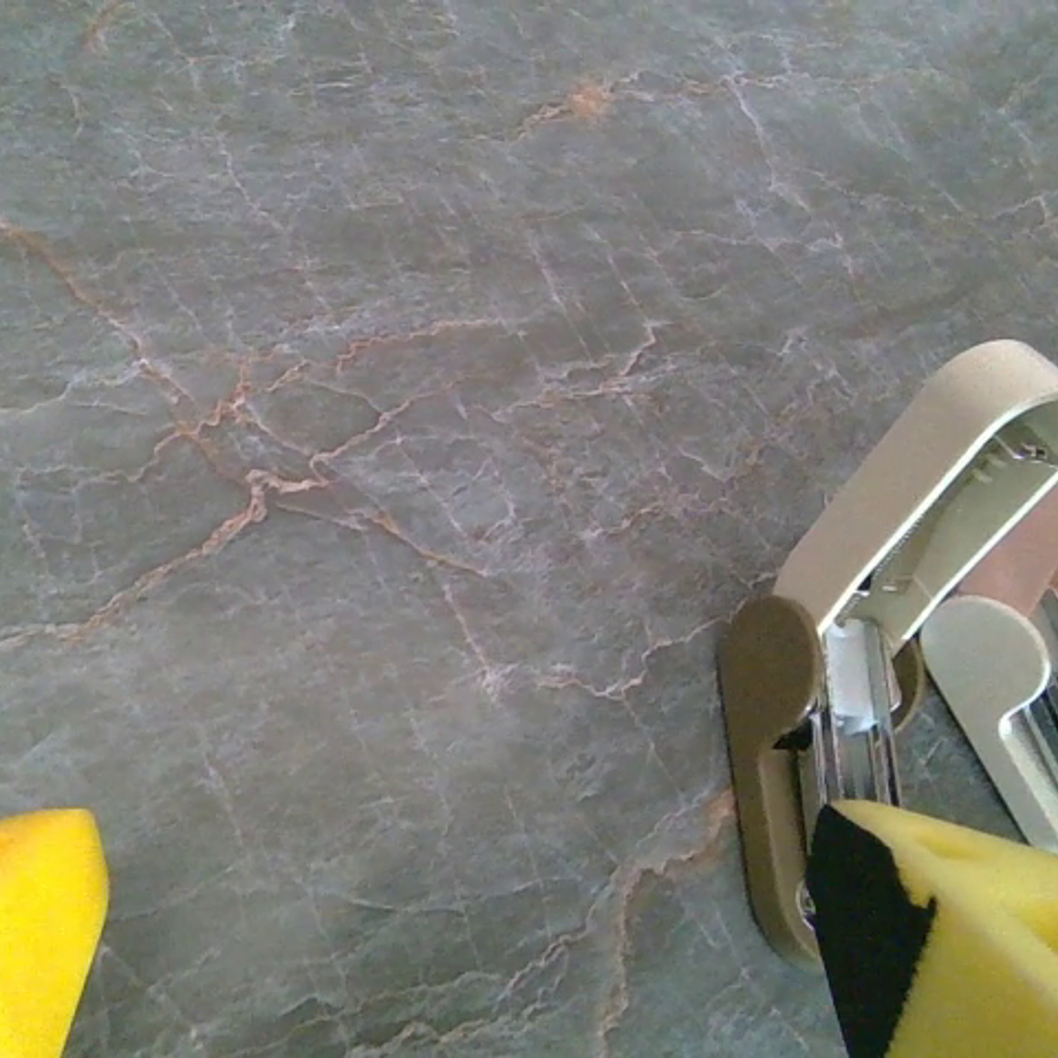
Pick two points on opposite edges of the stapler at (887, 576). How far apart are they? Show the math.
Actual span ≈ 9.8 cm
Edges: (743, 849), (1011, 343)
Apparent span = √((1011 − 743)² + (849 − 343)²) = 573 px
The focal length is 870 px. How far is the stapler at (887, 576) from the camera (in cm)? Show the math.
Depth = focal length × actual span ÷ apparent span = 870 × 9.8 ÷ 573 = 14.9 cm
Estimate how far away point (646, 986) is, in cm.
14.4
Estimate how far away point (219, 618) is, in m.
0.141
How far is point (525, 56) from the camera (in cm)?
23.0
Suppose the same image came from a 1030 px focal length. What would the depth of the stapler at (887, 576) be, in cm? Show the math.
Depth = focal length × actual span ÷ apparent span = 1030 × 9.8 ÷ 573 = 17.6 cm
